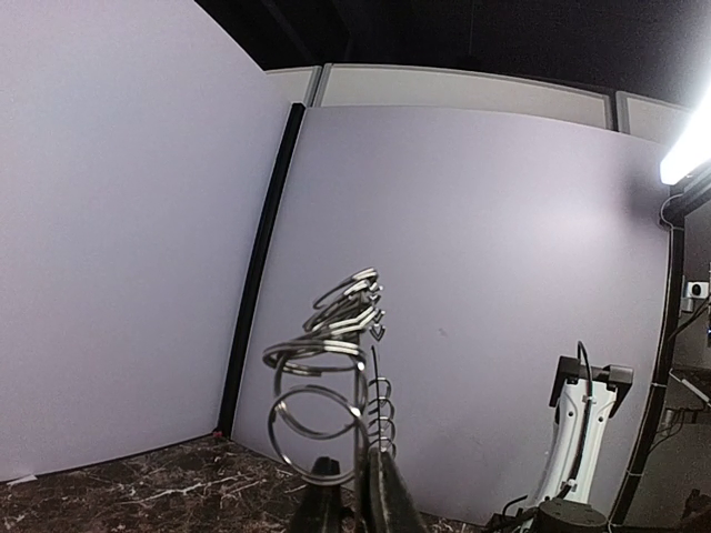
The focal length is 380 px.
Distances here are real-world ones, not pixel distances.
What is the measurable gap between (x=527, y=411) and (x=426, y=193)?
0.547 metres

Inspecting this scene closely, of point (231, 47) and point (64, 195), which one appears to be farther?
point (231, 47)

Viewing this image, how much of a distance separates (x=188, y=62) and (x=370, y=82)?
2.189 ft

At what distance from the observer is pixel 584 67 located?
2241mm

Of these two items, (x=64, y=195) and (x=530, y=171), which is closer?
(x=64, y=195)

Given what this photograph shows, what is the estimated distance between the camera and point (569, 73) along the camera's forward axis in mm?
2366

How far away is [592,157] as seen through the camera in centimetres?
74.0

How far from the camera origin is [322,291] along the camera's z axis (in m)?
0.935

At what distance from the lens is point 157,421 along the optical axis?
73.3 cm

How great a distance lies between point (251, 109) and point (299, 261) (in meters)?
0.409

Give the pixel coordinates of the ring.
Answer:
[372, 412]

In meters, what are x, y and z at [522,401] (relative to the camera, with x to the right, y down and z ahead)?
(0.378, 0.286, 0.724)

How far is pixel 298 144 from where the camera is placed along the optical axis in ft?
3.394

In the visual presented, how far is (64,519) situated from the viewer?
1.194 feet

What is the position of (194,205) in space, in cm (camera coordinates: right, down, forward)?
(-32.7, -13.4, 77.2)

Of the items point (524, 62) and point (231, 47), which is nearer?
point (231, 47)

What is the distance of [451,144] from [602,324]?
1.796ft

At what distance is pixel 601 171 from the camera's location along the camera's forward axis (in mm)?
729
